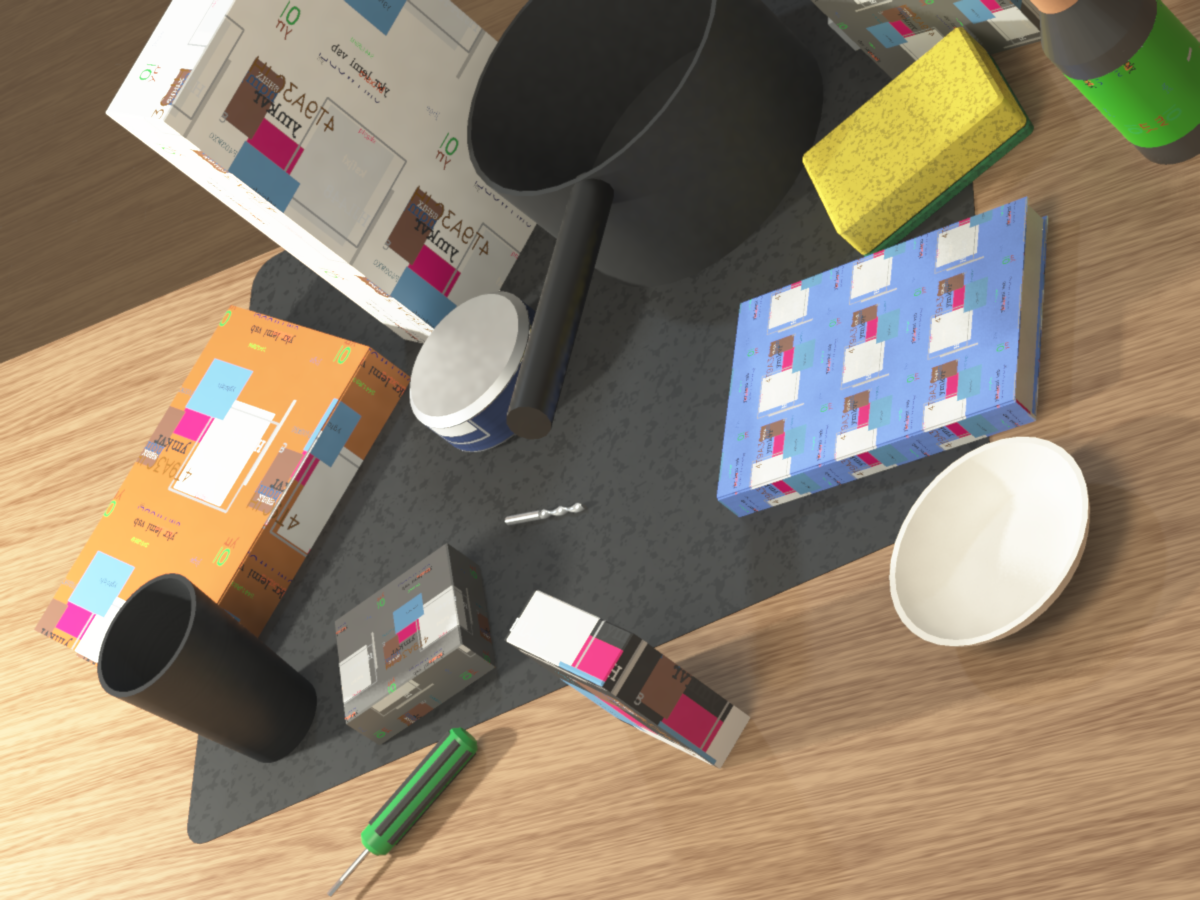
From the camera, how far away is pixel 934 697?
141.4cm

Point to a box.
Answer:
(627, 678)

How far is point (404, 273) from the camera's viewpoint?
5.725 ft

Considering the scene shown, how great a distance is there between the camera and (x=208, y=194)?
364.6 cm

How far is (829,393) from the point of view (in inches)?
60.35

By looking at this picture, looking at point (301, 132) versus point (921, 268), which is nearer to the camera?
point (921, 268)

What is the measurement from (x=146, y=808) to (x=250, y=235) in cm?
183.7

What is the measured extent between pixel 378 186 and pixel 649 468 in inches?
9.20

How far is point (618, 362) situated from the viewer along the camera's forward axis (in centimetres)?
168.4

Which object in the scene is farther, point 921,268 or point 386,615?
point 386,615

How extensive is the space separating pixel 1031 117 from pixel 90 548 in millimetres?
631

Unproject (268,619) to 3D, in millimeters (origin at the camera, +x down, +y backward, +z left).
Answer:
(94, -1774, 184)

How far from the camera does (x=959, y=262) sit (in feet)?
4.984

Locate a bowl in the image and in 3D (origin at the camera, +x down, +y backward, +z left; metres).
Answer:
(990, 543), at (0.042, -1.433, -0.175)

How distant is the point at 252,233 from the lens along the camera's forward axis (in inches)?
139.35

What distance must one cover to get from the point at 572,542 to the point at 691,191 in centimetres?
19.0

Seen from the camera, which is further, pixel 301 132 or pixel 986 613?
pixel 301 132

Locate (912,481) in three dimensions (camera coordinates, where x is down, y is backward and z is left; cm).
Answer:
(1.5, -149.2, -14.6)

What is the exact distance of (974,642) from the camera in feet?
4.530
